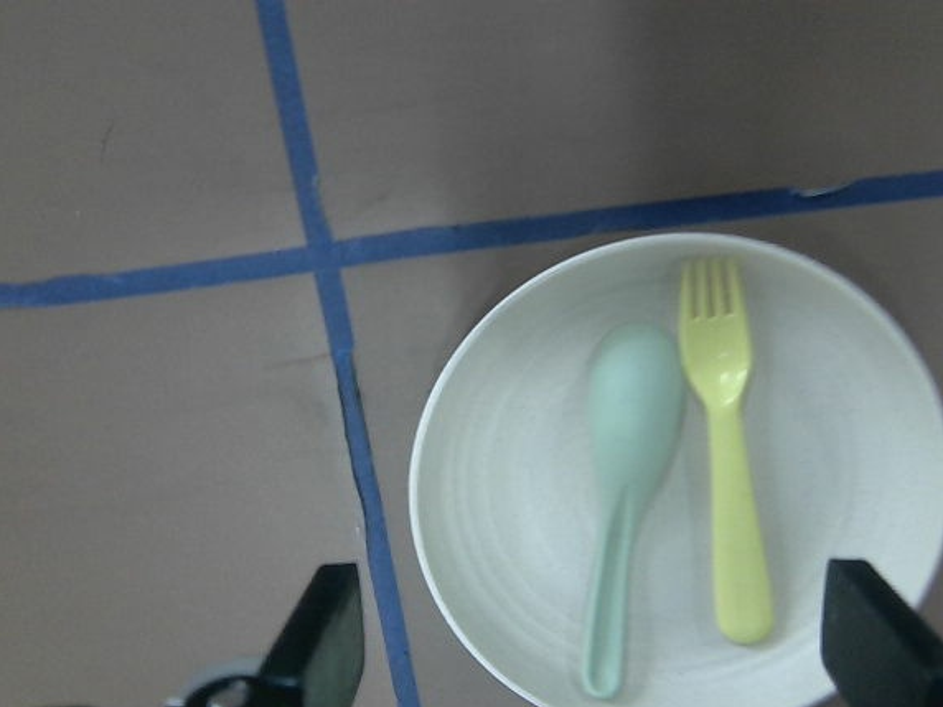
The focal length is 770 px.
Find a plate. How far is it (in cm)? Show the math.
Pixel: (846, 421)
Edge pixels: (493, 675), (861, 293)
Apparent size = √((861 − 493)² + (675 − 293)²) = 530 px
Real size ≈ 19.8 cm
Depth = focal length × real size / apparent size = 770 × 19.8 / 530 = 28.8 cm
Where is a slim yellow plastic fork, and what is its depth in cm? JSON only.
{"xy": [714, 333], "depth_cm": 28.1}
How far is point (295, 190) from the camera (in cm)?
27.8
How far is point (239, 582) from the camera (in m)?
0.318
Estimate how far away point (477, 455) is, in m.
0.293
